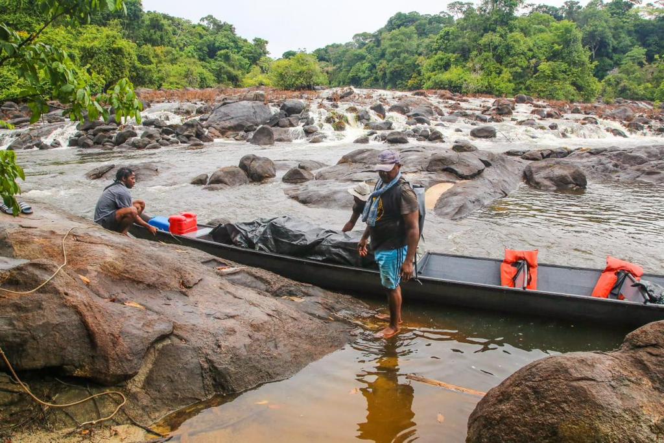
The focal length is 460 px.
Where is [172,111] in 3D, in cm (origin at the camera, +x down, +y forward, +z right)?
(-729, 3056, -1063)

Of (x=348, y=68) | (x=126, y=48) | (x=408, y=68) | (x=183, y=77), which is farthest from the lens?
(x=348, y=68)

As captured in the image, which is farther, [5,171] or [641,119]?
[641,119]

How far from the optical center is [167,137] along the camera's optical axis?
81.0ft

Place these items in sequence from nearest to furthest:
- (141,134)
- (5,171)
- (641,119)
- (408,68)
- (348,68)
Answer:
(5,171) < (141,134) < (641,119) < (408,68) < (348,68)

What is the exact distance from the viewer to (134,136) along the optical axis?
2405 cm

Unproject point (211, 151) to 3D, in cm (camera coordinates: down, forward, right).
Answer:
(-339, 2223, -582)

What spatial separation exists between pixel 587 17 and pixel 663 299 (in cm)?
6886

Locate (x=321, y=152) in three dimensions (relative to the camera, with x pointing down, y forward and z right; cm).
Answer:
(-333, 2205, -48)

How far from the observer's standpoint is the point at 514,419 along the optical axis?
2961 mm

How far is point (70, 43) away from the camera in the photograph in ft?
119

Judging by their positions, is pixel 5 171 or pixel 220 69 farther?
pixel 220 69

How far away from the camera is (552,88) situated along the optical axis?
46.2m

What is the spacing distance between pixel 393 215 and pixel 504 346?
2.01 meters

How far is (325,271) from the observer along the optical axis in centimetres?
665

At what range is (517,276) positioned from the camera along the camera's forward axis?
250 inches

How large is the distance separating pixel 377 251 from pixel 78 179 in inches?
563

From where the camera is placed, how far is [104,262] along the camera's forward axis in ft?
14.2

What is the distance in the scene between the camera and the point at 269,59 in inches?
2768

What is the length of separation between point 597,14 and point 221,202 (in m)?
62.7

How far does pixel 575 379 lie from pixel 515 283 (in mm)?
3562

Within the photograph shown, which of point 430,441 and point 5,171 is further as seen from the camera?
point 430,441

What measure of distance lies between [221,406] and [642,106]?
49.6 meters
